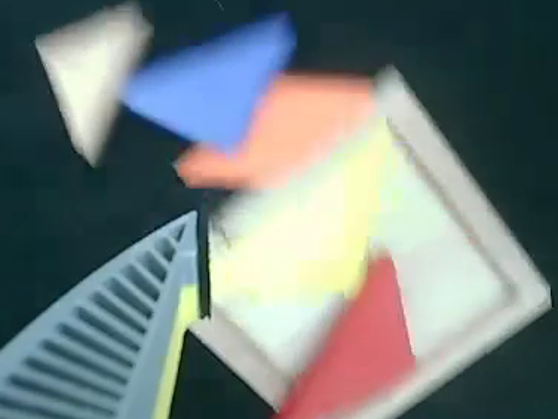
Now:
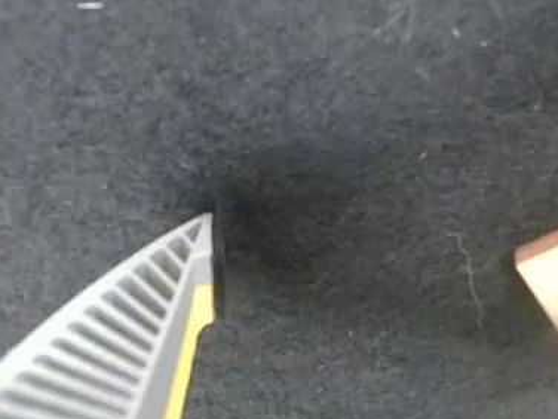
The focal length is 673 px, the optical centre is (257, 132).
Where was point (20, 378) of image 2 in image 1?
on the gripper
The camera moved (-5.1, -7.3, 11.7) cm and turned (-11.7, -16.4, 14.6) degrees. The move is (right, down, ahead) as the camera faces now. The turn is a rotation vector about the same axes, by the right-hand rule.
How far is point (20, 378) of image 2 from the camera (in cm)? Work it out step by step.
Same point in image 1: it moves with the camera, so can't triangulate
Depth ≈ 8.7 cm
